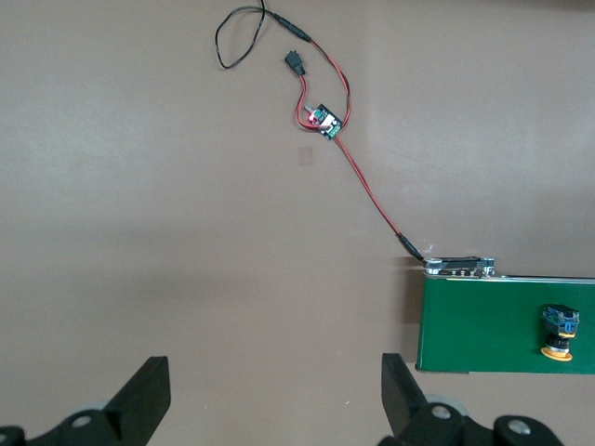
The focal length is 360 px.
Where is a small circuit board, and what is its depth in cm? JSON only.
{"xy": [321, 116], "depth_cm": 57.0}
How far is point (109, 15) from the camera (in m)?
0.551
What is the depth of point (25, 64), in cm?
55.7
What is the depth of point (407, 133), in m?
0.585
